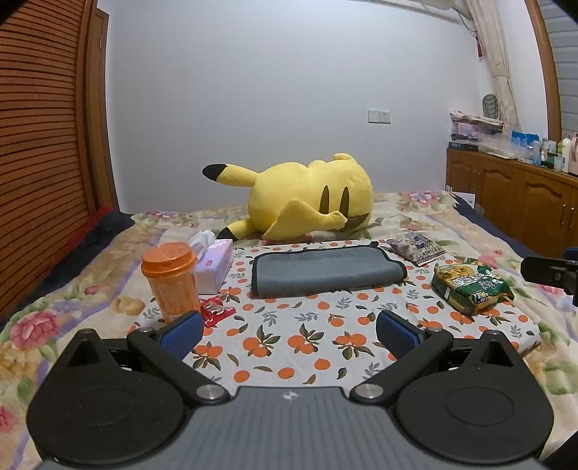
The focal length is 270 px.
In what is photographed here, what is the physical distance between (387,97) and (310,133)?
0.637 meters

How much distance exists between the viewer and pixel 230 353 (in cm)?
35.2

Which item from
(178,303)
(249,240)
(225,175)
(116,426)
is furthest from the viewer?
(249,240)

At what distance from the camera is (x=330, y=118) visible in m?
1.664

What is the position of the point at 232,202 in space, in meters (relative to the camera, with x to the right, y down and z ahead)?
(-0.420, -0.343, 1.848)

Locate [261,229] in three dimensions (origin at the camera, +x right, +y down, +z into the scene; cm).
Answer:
(-9.5, -6.5, 83.1)

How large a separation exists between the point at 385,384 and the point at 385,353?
0.311 m

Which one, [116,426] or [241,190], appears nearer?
[116,426]

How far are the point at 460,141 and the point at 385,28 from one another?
3.349 feet

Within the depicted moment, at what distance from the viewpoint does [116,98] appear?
144.2 cm

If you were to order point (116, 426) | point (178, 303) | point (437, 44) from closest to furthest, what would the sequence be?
1. point (116, 426)
2. point (178, 303)
3. point (437, 44)

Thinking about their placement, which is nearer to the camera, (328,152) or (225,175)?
(225,175)

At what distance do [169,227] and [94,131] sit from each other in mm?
1264

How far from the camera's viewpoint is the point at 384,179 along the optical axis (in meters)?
1.856

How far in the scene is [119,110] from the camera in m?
1.486

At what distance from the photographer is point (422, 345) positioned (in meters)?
0.084

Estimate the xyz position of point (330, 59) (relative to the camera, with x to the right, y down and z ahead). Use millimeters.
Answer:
(268, -1315, 1490)

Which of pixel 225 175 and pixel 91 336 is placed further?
pixel 225 175

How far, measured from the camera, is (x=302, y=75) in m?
1.533

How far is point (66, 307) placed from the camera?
16.11 inches

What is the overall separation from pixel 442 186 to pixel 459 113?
62.6 cm

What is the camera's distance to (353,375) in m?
0.308

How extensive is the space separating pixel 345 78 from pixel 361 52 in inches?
10.18
